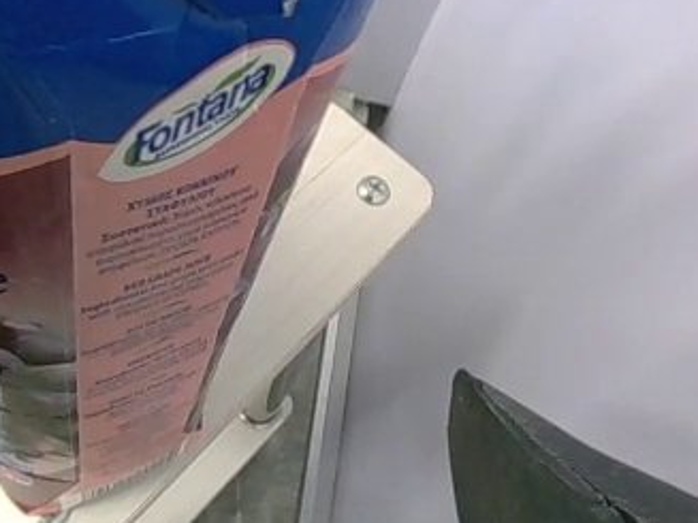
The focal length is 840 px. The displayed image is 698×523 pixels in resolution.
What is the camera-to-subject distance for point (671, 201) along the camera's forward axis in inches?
11.43

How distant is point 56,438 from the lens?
0.172m

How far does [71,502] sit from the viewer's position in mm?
228

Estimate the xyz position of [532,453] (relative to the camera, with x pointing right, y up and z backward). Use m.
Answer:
(0.022, -0.024, -0.106)

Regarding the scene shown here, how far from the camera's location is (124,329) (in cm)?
13.8

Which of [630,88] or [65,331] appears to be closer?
[65,331]

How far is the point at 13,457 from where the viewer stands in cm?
18.6

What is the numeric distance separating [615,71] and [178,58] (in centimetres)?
29.7

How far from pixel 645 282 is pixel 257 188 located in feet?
0.679

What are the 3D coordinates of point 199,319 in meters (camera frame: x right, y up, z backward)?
(-0.028, -0.011, -0.154)

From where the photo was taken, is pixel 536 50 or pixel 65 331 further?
pixel 536 50

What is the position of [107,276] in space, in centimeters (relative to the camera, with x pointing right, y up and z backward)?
(-3.5, -0.2, -11.9)

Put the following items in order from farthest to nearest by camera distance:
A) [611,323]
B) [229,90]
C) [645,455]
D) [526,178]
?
1. [526,178]
2. [611,323]
3. [645,455]
4. [229,90]

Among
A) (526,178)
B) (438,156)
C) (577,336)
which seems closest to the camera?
(577,336)

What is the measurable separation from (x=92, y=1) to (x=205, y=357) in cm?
11.4

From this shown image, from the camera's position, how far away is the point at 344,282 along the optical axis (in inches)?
11.73

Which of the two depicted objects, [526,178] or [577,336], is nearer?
[577,336]

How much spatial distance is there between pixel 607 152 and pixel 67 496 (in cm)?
24.0

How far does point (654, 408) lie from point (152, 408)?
164 millimetres

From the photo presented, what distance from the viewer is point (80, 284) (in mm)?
117

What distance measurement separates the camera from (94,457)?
0.193 m

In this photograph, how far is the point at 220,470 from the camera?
1.763 ft

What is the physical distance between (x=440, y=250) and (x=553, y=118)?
0.466ft
